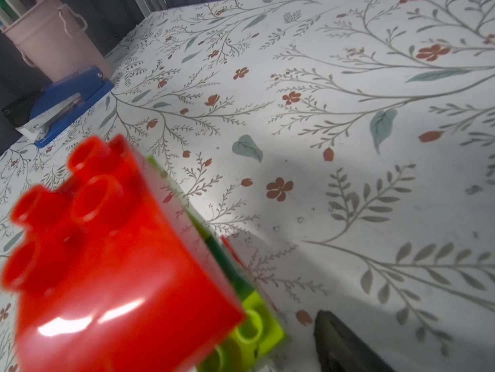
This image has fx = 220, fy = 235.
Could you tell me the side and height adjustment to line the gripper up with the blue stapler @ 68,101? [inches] left by 9.4 inches / up by 2.2 inches
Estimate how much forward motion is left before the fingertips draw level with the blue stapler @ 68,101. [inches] 12.0 inches
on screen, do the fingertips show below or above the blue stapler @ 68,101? below
